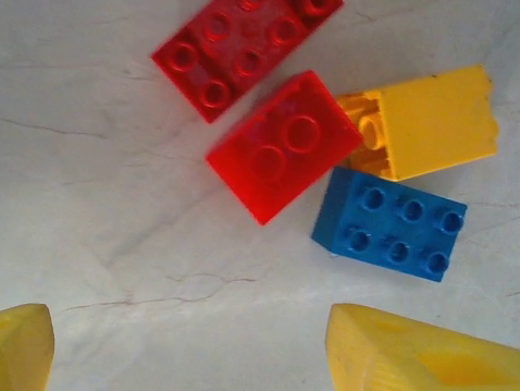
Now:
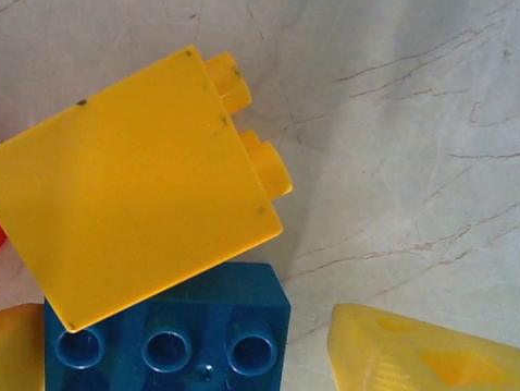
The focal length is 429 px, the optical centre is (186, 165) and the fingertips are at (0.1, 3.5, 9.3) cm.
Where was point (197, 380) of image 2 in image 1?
[417, 235]
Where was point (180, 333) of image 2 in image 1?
[422, 204]
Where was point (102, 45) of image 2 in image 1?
[383, 57]
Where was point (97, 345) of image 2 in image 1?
[382, 201]
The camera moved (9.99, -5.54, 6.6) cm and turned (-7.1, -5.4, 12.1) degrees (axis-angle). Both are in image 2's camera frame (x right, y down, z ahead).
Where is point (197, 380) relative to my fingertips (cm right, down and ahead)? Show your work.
Match in image 1: (417, 235)
Lens distortion: small
With the camera's turn undone = (417, 235) rotated by (7.1, 5.4, -12.1) degrees = (475, 127)
Parallax in x = 475 - 197 = 278 px
Pixels from centre = 475 - 186 = 289 px
Depth = (focal length * move right - pixels from centre * move ahead) / parallax = (429 * 9.99 - 289 * 6.6) / 278 = (4285.71 - 1907.4) / 278 = 2378.31 / 278 = 8.6 cm
Right of the camera = (x - centre x) * depth / focal length = (197 - 186) * 8.6 / 429 = 0.2 cm
Down from the camera = (y - centre y) * depth / focal length = (380 - 165) * 8.6 / 429 = 4.3 cm
Offset = (right, down, depth) - fingertips = (0.2, 4.3, 8.6) - (0.1, 3.5, 9.3) = (0.1, 0.8, -0.7) cm
Would the fingertips close on that exact spot? yes
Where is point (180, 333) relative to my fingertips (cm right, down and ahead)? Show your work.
Match in image 1: (422, 204)
Lens distortion: small
With the camera's turn undone = (422, 204) rotated by (7.1, 5.4, -12.1) degrees = (476, 94)
Parallax in x = 476 - 180 = 296 px
Pixels from centre = 476 - 186 = 290 px
Depth = (focal length * move right - pixels from centre * move ahead) / parallax = (429 * 9.99 - 290 * 6.6) / 296 = (4285.71 - 1914) / 296 = 2371.71 / 296 = 8.0 cm
Right of the camera = (x - centre x) * depth / focal length = (180 - 186) * 8.0 / 429 = -0.1 cm
Down from the camera = (y - centre y) * depth / focal length = (333 - 165) * 8.0 / 429 = 3.1 cm
Offset = (right, down, depth) - fingertips = (-0.1, 3.1, 8.0) - (0.1, 3.5, 9.3) = (-0.2, -0.4, -1.3) cm
Would the fingertips close on that exact spot? yes
